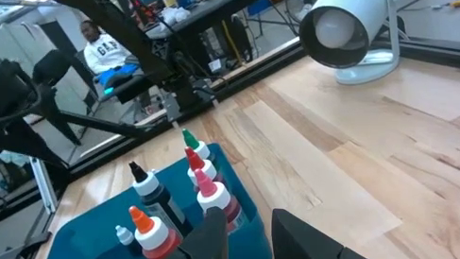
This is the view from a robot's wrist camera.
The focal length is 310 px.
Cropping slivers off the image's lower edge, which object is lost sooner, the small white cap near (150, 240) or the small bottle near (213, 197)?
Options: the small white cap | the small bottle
the small white cap

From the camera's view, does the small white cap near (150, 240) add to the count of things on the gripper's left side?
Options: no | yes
yes

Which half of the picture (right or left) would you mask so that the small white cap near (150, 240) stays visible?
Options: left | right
right

